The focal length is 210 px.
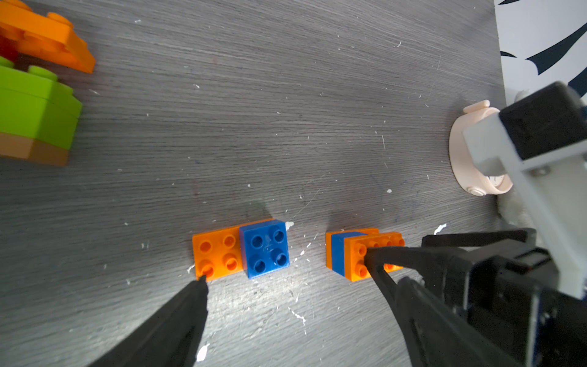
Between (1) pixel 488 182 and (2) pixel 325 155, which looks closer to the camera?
(2) pixel 325 155

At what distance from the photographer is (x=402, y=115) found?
0.899ft

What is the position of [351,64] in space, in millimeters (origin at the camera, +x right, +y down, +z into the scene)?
(63, -124, 239)

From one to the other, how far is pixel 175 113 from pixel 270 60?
0.097 metres

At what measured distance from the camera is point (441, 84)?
0.324m

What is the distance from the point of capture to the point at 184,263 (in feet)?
0.488

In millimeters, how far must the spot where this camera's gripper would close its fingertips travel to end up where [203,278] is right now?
58

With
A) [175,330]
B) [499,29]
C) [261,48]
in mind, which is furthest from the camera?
[499,29]

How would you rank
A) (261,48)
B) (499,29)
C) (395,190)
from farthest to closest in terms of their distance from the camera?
(499,29), (395,190), (261,48)

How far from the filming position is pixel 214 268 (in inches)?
5.70

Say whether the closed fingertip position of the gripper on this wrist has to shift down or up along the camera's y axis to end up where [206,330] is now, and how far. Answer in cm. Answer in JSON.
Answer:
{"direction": "down", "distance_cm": 5.6}

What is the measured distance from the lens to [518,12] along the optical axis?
46.6 centimetres

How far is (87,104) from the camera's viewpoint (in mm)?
131

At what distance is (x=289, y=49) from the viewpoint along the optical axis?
7.97 inches

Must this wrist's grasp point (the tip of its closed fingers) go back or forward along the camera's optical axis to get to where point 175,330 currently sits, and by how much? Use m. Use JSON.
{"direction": "back", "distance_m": 0.017}

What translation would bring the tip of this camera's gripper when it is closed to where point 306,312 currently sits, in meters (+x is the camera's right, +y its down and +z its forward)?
(0.008, 0.066, 0.094)

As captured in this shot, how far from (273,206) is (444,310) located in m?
0.135

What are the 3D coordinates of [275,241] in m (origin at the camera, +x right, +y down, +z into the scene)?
(-0.016, 0.043, 0.146)

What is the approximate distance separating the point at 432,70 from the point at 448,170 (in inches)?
5.77

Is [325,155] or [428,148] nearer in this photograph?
[325,155]

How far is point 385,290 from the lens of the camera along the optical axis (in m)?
0.142

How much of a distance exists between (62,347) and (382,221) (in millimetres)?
270

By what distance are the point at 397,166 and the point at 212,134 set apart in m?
0.219

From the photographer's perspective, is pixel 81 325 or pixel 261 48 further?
pixel 261 48

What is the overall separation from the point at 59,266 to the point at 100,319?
3.8 cm

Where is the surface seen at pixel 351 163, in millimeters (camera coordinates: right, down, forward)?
(60, -14, 227)

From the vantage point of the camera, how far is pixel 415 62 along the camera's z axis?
297mm
